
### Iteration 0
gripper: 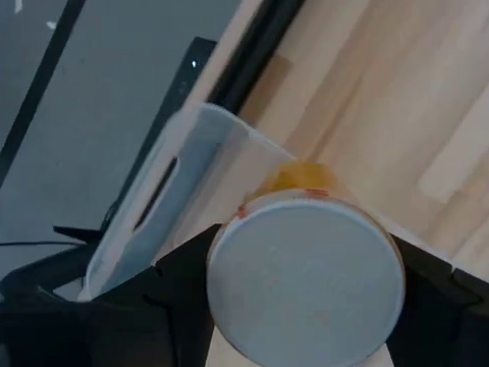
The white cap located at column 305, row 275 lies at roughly 7.0 centimetres from the camera.
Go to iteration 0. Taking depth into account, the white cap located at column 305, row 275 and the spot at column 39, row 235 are 153.7 centimetres apart.
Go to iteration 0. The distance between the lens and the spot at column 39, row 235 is 135.3 centimetres.

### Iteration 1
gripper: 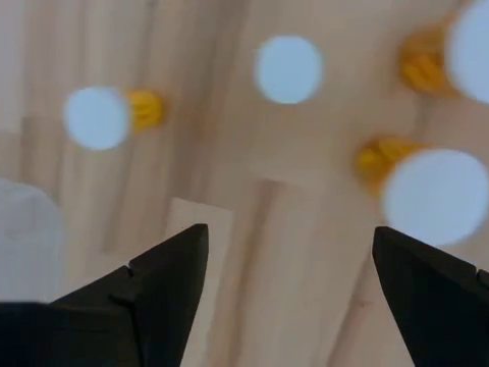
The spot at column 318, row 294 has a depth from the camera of 23.1 centimetres.
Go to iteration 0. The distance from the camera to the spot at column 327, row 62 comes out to 22.0 centimetres.
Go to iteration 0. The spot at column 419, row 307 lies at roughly 6.9 centimetres from the camera.
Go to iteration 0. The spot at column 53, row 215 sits 132.8 centimetres from the camera.
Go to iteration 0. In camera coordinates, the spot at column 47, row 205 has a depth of 133.3 centimetres.
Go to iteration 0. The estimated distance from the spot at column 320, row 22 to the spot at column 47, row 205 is 139.6 centimetres.
